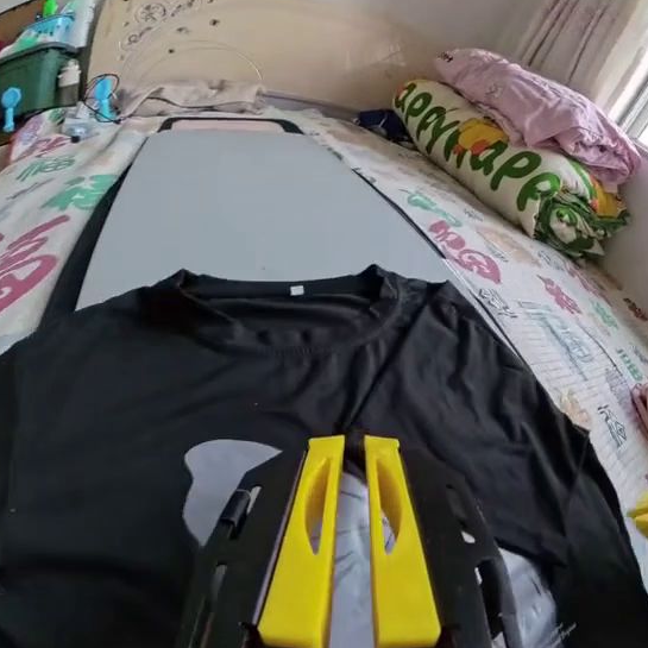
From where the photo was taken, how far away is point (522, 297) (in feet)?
2.581

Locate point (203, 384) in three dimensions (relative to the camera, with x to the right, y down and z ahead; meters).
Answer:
(-0.128, 0.059, 0.342)

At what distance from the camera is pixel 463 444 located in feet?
1.142

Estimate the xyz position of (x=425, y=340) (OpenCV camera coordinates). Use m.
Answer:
(0.142, 0.019, 0.463)

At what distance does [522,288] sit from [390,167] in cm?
87.9

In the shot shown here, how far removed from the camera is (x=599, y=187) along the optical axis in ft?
4.451

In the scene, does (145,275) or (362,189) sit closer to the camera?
(145,275)

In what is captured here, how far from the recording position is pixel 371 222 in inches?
30.73

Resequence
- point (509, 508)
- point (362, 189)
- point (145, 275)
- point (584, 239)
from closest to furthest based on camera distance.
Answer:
point (509, 508)
point (145, 275)
point (362, 189)
point (584, 239)

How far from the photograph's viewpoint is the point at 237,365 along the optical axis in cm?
36.9

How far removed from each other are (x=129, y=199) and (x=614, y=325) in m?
1.608

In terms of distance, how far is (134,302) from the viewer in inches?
15.48

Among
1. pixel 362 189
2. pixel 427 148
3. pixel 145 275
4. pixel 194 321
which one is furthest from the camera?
pixel 427 148

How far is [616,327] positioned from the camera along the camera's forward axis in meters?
1.037

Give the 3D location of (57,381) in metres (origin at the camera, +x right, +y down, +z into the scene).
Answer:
(-0.294, 0.038, 0.304)

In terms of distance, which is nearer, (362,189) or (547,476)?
(547,476)

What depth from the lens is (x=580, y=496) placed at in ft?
1.088

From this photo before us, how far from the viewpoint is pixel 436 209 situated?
1.114 metres

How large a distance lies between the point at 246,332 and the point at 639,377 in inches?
46.96

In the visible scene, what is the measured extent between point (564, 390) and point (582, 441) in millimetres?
165

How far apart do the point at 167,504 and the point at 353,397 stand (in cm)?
22.3

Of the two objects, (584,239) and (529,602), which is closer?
(529,602)

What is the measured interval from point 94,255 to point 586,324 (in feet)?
4.103
